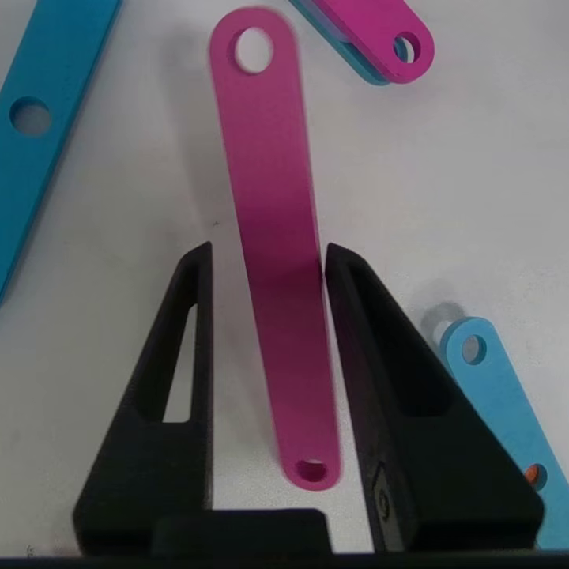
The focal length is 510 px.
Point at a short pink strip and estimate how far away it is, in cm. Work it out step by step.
Position in the image: (278, 237)
Edges: (244, 253), (319, 245)
Size in the image = √((319 - 244)² + (253 - 245)²) = 75 px
Actual size ≈ 1.7 cm
Depth = focal length × actual size / size in the image = 510 × 1.7 / 75 = 11.6 cm
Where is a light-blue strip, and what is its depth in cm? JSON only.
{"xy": [2, 166], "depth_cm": 12.8}
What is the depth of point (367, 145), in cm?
16.1
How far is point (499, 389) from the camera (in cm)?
16.2
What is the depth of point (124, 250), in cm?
14.3
